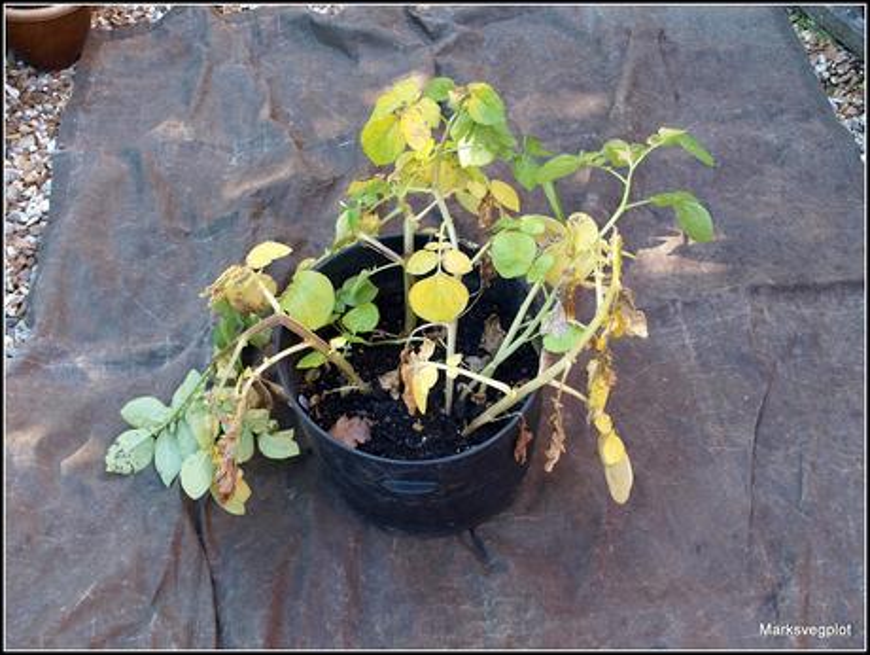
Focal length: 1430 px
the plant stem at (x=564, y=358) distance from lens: 5.0 ft
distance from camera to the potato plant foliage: 5.1 ft
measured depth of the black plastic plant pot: 5.4 ft
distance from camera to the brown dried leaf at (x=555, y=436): 5.2 ft
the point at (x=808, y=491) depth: 6.0 ft
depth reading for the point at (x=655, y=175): 7.2 ft
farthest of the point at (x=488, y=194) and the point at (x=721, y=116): The point at (x=721, y=116)
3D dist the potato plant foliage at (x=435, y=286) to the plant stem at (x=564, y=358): 0.5 ft
